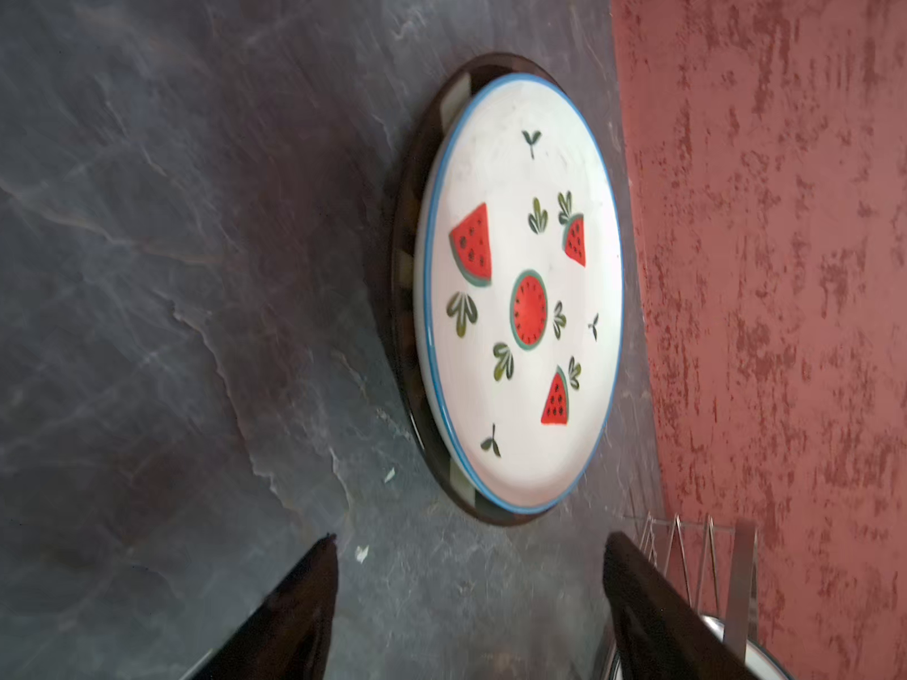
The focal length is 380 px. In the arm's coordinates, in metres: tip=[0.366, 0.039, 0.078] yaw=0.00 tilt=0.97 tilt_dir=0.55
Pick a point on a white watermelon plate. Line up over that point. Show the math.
White watermelon plate: at (525, 294)
Spot straight below the gripper: (317, 488)
Error right in the picture ≈ 0.109 m
Error up in the picture ≈ 0.070 m
Picture right, in the arm's axes = (cos(yaw), sin(yaw)) = (cos(0.00), sin(0.00)) = (1.000, 0.000)
Picture up, in the arm's axes = (-sin(yaw), cos(yaw)) = (0.000, 1.000)
Move = error right × picture right + error up × picture up = 0.109 × (1.000, 0.000) + 0.070 × (0.000, 1.000) = (0.109, 0.070) m
Goal = tip + move = (0.366, 0.039) + (0.109, 0.070) = (0.475, 0.109) m
Length of the move = √(0.109² + 0.070²) = 0.130 m
Lined up before moving (within 0.02 m)? 0.130 ≥ 0.02, so no
